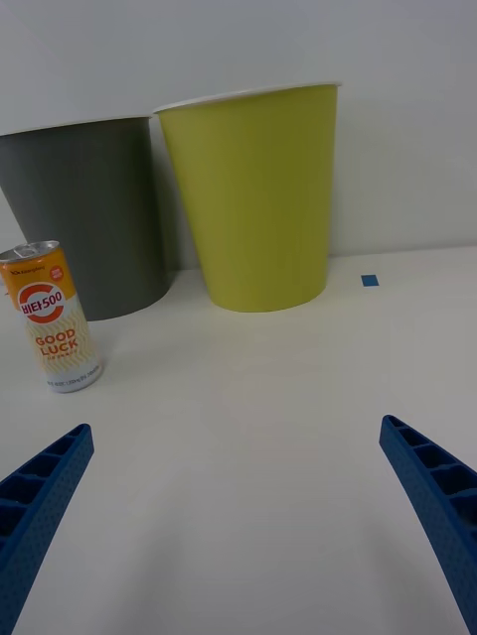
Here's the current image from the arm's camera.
(1) I need to know if the gray bin at (93,229) is closer than 19 cm to the camera. True or false?
Solution: False.
(2) Which is nearer to the camera, would you say: the light green bin at (254,193) or the orange-and-white can at (50,317)?
Solution: The orange-and-white can, I think.
(3) Estimate how far the orange-and-white can at (50,317) lies from the light green bin at (254,193) in the physical scene.
Solution: About 22.6 cm, straight-line.
(4) So which is further, the spot at pixel (217,492) or the spot at pixel (79,177)?
Solution: Looks like the spot at pixel (79,177).
(5) The spot at pixel (30,188) — depth?
Solution: 41.7 cm, roughly.
